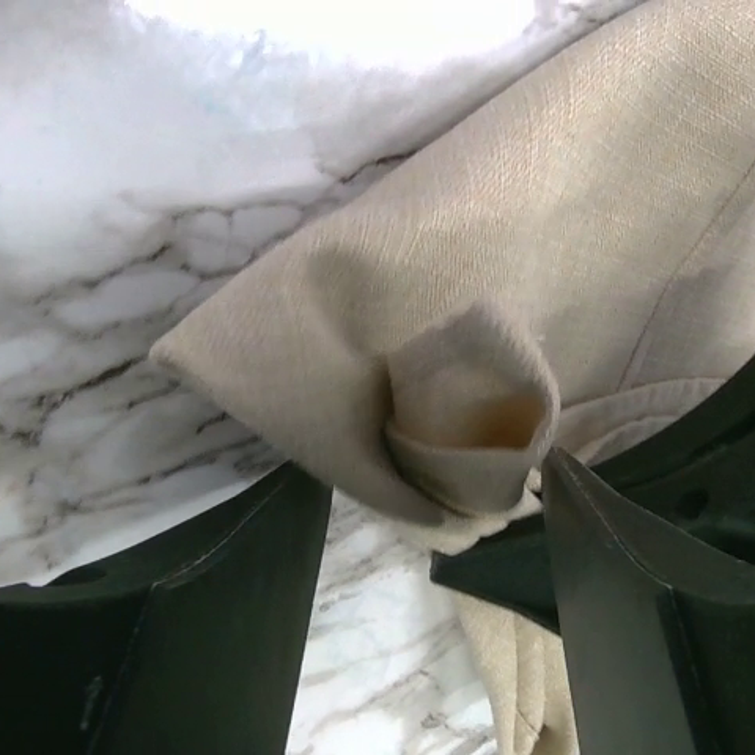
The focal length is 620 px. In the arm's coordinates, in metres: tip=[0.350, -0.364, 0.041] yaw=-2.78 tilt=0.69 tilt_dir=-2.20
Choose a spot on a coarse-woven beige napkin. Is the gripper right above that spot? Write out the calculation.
Coarse-woven beige napkin: pixel (585, 255)
Going straight down, the gripper lands at: (389, 419)
Error right in the picture ≈ 0.057 m
Error up in the picture ≈ 0.038 m
Picture right, in the arm's axes = (cos(yaw), sin(yaw)) = (cos(-2.78), sin(-2.78)) = (-0.935, -0.354)
Picture up, in the arm's axes = (-sin(yaw), cos(yaw)) = (0.354, -0.935)
Move = error right × picture right + error up × picture up = 0.057 × (-0.935, -0.354) + 0.038 × (0.354, -0.935) = (-0.040, -0.056) m
Goal = tip + move = (0.350, -0.364) + (-0.040, -0.056) = (0.310, -0.420) m
Length of the move = √((-0.040)² + (-0.056)²) = 0.069 m
Lined up (within 0.02 m)? 0.069 ≥ 0.02, so no
